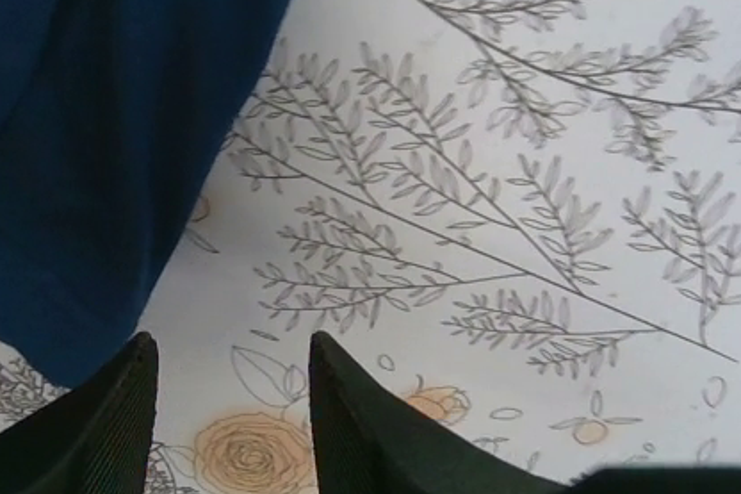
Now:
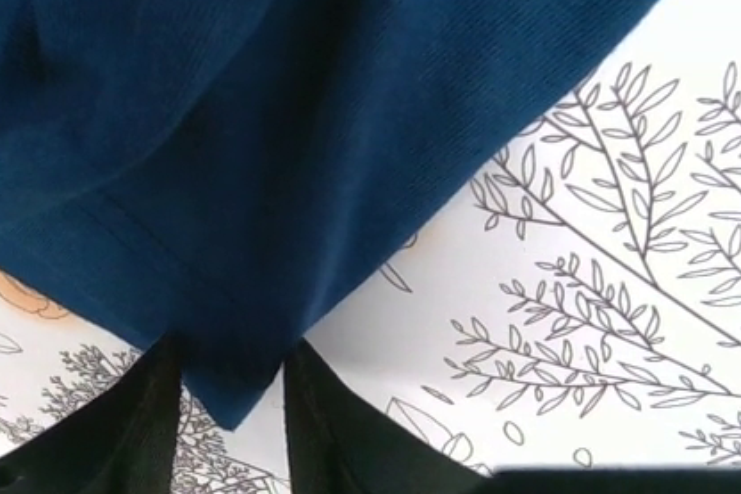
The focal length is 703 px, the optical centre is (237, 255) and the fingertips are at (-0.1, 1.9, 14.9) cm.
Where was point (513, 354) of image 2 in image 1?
[306, 286]
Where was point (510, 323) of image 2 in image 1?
[295, 261]
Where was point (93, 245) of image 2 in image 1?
out of view
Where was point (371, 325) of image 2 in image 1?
[198, 287]
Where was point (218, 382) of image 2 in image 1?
[78, 360]
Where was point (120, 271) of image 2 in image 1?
out of view
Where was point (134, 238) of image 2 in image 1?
[2, 251]
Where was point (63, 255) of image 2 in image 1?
out of view
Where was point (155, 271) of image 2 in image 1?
[24, 275]
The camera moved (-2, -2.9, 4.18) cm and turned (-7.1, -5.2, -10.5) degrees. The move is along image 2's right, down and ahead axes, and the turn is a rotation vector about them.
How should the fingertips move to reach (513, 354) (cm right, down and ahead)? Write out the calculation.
Match in image 1: (306, 286)
Lens distortion: small
Without the rotation = (306, 286) rotated by (7.1, 5.2, 10.5) degrees = (372, 217)
Parallax in x = 372 - 513 = -141 px
Pixels from centre = 372 - 237 = 135 px
Depth = (focal length * move right - pixels from centre * move ahead) / parallax = (703 * (-2) - 135 * 4.18) / (-141) = (-1406 - 564.3) / (-141) = -1970.3 / (-141) = 14.0 cm
Right of the camera = (x - centre x) * depth / focal length = (513 - 237) * 14.0 / 703 = 5.5 cm
Down from the camera = (y - centre y) * depth / focal length = (354 - 255) * 14.0 / 703 = 2.0 cm
From the fingertips = (right, down, depth) - fingertips = (5.5, 2.0, 14.0) - (-0.1, 1.9, 14.9) = (5.6, 0.1, -0.9) cm
Between the fingers? no
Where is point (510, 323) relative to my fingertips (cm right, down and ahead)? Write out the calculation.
Match in image 1: (295, 261)
Lens distortion: small
Without the rotation = (295, 261) rotated by (7.1, 5.2, 10.5) degrees = (366, 190)
Parallax in x = 366 - 510 = -144 px
Pixels from centre = 366 - 237 = 129 px
Depth = (focal length * move right - pixels from centre * move ahead) / parallax = (703 * (-2) - 129 * 4.18) / (-144) = (-1406 - 539.22) / (-144) = -1945.22 / (-144) = 13.5 cm
Right of the camera = (x - centre x) * depth / focal length = (510 - 237) * 13.5 / 703 = 5.2 cm
Down from the camera = (y - centre y) * depth / focal length = (323 - 255) * 13.5 / 703 = 1.3 cm
From the fingertips = (right, down, depth) - fingertips = (5.2, 1.3, 13.5) - (-0.1, 1.9, 14.9) = (5.3, -0.6, -1.4) cm
Between the fingers? no
